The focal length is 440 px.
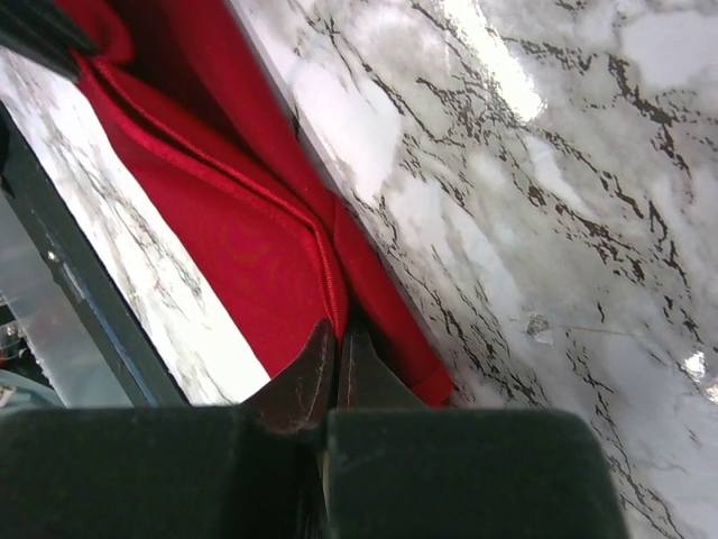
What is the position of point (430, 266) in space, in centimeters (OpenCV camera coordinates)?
(1.9, -0.1, 12.5)

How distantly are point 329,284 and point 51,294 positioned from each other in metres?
0.46

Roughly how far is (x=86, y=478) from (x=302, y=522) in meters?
0.05

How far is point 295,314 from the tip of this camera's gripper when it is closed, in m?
0.03

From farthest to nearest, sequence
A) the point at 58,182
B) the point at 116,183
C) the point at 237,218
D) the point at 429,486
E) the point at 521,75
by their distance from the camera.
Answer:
1. the point at 58,182
2. the point at 116,183
3. the point at 237,218
4. the point at 521,75
5. the point at 429,486

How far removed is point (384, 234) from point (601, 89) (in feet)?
0.22

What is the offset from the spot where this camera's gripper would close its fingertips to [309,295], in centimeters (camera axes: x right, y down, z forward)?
(-1.3, -1.1, 1.1)

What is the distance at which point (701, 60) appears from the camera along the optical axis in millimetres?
72

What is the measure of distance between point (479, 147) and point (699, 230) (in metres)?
0.05

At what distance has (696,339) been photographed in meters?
0.09

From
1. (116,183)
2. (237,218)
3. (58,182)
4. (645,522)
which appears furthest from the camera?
(58,182)

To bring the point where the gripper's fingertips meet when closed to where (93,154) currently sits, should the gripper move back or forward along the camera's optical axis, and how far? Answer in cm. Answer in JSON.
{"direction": "forward", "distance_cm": 10.1}

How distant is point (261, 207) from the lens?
13.9cm

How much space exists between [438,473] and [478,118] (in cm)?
8.6

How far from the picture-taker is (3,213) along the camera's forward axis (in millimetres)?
462

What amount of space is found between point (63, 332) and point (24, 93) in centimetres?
31.6

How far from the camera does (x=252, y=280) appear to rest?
0.18 m

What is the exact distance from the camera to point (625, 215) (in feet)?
0.29

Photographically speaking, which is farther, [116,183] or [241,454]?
[116,183]

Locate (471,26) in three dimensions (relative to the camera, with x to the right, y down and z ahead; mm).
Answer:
(23, -52, 92)

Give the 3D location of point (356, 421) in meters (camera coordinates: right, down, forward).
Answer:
(0.000, 0.012, 0.034)

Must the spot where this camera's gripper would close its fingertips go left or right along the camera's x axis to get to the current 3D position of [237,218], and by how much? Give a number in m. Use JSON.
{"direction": "left", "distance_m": 0.042}

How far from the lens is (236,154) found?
0.14m

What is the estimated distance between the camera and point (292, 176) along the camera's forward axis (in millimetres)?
133

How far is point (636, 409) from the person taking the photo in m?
0.10

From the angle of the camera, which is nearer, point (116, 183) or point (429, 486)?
point (429, 486)

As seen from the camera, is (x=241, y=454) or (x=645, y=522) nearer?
(x=241, y=454)
